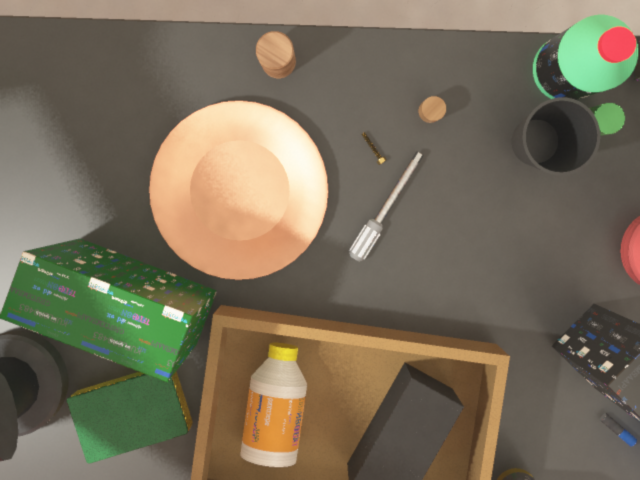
What is the distance between the camera and the spot at [348, 465]?
Around 41in

Quick one: depth of the sponge @ [128, 414]?
Around 40in

The box @ [108, 305] — depth?
Around 33in

Let me check the distance from the sponge @ [128, 414] to the box @ [108, 305].
Around 8in

The bottle @ [275, 409] to the spot at [341, 138], how far?
Around 12in

Could you estimate how far the cylinder @ [276, 54] is from the camera?
Around 37in

